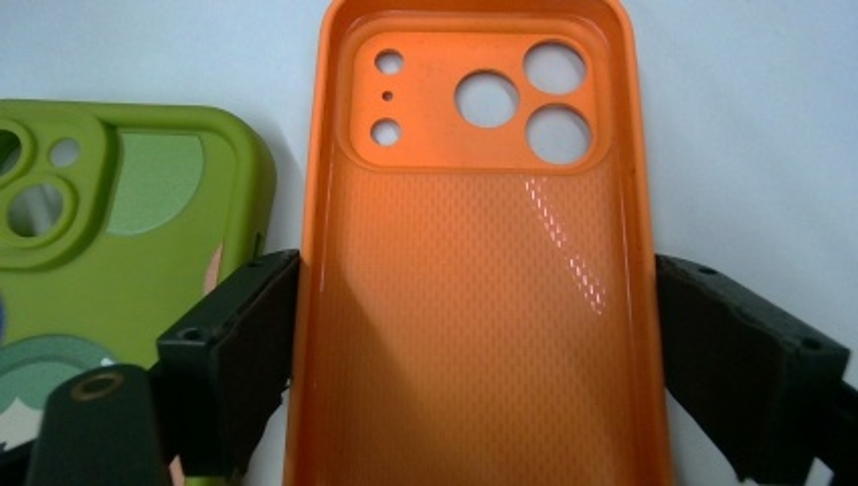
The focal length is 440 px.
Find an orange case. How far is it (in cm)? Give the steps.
Pixel: (478, 355)
Opposite edges: (304, 241), (650, 241)
Span in pixels = 650 - 304 = 346 px
True span ≈ 6.7 cm
Distance from the camera = focal length · true span / span in pixels = 440 · 6.7 / 346 = 8.5 cm
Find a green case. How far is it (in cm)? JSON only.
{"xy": [138, 183], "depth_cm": 9.8}
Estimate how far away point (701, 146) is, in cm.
10.9
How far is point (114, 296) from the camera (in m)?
0.09
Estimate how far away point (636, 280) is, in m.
0.09
